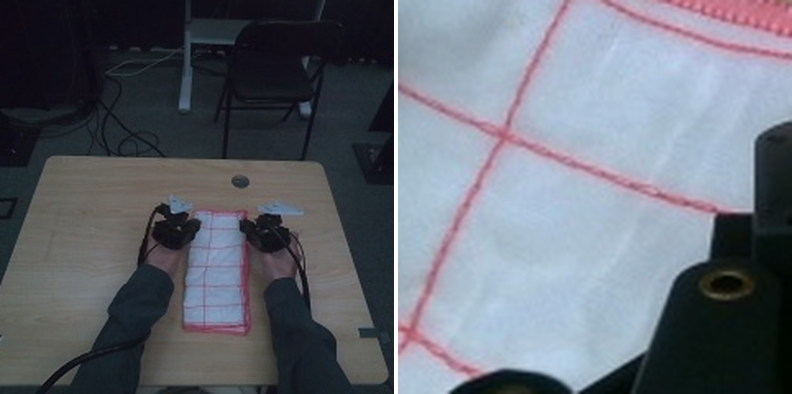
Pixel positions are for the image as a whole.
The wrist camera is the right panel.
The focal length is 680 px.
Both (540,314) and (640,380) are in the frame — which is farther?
(540,314)

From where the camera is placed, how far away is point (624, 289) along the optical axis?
0.117m

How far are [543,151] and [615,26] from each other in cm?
2.7

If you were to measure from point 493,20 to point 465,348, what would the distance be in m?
0.060

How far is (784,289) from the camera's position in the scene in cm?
7.2

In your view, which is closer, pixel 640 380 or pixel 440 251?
pixel 640 380

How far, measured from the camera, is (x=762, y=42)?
0.369ft

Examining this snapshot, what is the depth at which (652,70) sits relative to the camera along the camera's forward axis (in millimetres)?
124

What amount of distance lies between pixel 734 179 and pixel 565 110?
3.8cm

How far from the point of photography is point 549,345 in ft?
0.402

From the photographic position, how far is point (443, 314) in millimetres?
129

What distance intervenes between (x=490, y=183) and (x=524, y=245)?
0.013 meters

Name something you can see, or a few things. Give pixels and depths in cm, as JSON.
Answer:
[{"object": "cloth", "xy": [574, 132], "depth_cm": 12.8}]

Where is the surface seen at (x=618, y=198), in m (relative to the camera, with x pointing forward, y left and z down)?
(0.121, -0.005, 0.000)

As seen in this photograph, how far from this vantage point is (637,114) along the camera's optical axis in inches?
4.83

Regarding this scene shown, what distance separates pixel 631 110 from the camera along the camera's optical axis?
0.405 feet

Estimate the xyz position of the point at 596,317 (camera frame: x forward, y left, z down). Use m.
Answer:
(0.119, -0.001, 0.020)
